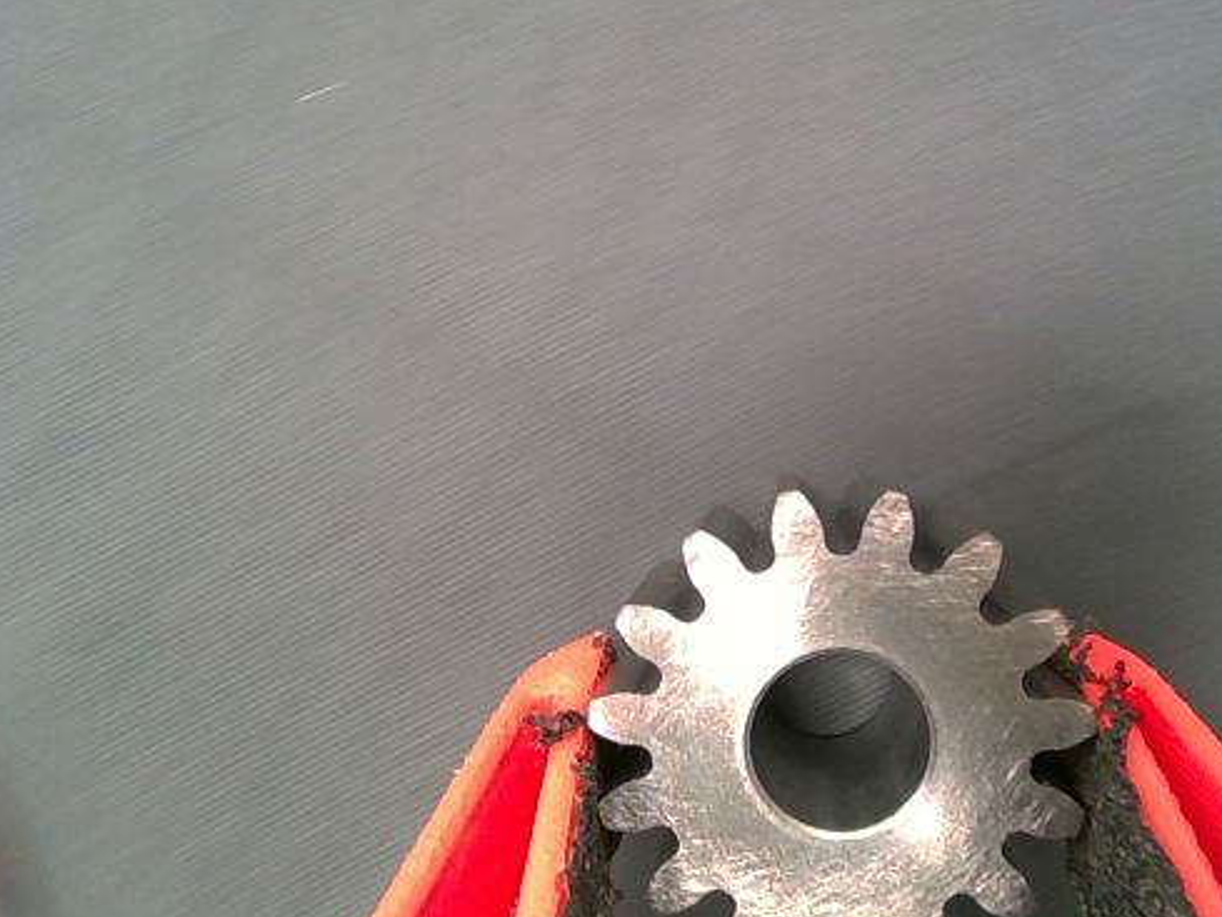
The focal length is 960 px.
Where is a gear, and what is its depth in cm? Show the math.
Pixel: (838, 885)
Opposite edges: (615, 742), (1080, 742)
Size in pixels = 1080 − 615 = 465 px
Actual size ≈ 3.8 cm
Distance from the camera = focal length × actual size ÷ size in pixels = 960 × 3.8 ÷ 465 = 7.8 cm
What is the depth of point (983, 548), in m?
0.080
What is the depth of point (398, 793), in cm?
11.1
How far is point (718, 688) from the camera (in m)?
0.078
